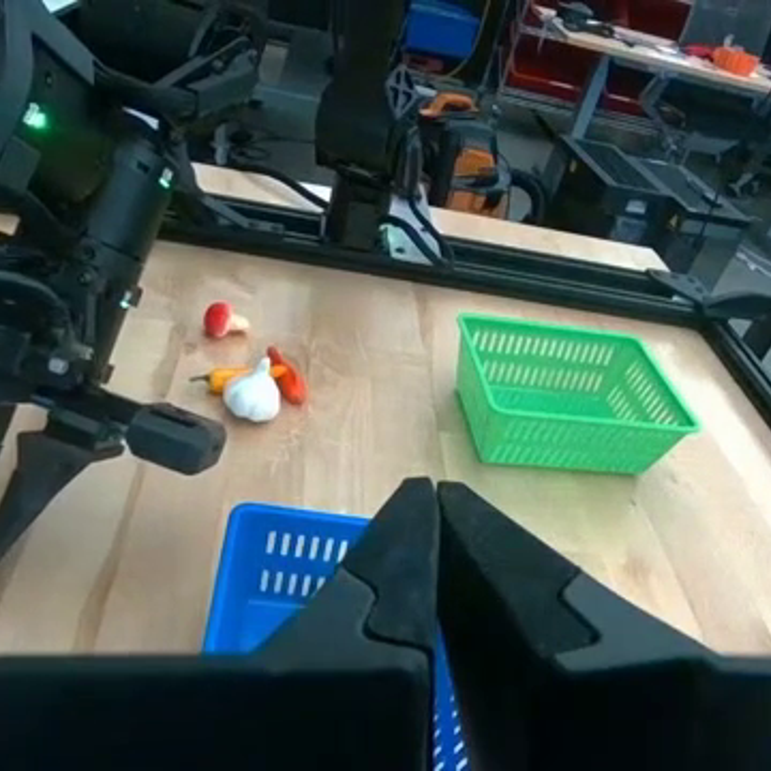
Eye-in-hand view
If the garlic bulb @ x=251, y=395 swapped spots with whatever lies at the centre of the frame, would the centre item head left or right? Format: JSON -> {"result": "left"}
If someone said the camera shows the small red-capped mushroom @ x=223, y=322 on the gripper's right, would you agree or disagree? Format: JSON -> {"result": "disagree"}
